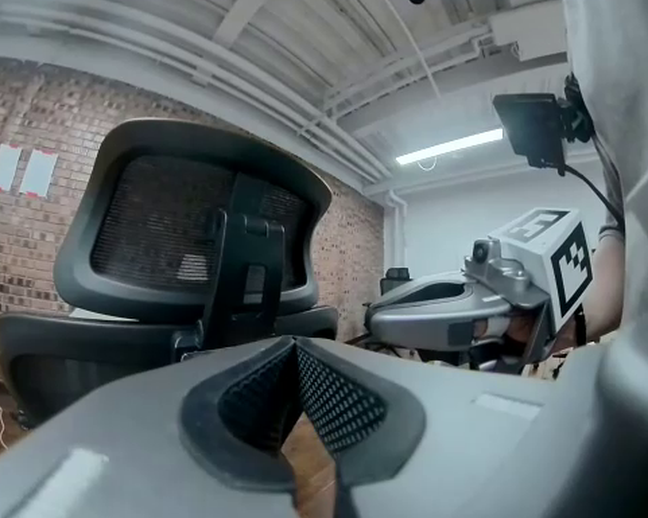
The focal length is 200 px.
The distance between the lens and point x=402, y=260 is 337 centimeters.
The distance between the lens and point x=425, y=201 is 322 centimeters.
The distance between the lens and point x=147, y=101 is 92 centimeters.
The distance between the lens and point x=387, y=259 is 377 centimeters.
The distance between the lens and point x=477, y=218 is 274 centimeters.
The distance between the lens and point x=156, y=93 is 96 centimeters.
